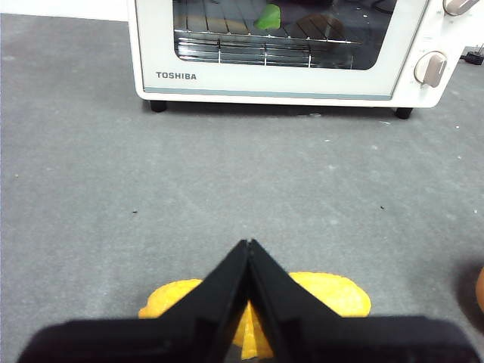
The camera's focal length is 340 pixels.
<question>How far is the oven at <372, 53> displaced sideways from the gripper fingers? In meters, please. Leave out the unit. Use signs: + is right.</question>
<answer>+0.137</answer>
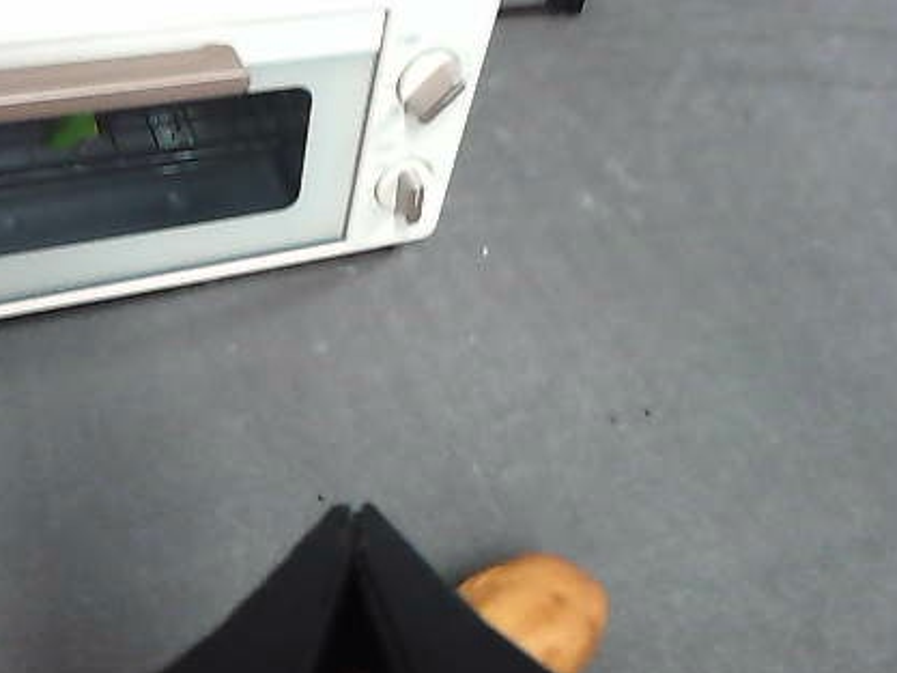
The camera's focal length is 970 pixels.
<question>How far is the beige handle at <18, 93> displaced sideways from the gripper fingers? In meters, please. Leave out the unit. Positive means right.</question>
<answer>-0.142</answer>
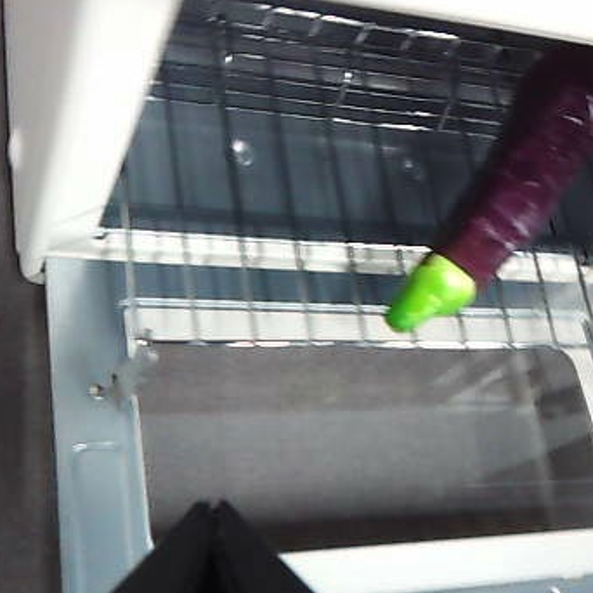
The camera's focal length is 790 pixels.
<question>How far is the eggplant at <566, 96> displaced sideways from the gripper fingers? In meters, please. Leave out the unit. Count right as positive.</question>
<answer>+0.144</answer>
